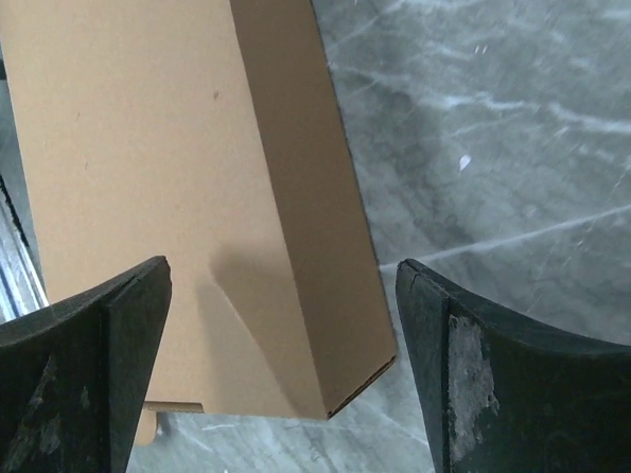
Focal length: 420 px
Must the end effector translate rightward to align with the cardboard near (x=179, y=127)?
(A) No
(B) Yes
=> A
What advance is still needed to bring the fingertips level with the cardboard near (x=179, y=127)?
(A) 0.05 m
(B) 0.03 m
=> A
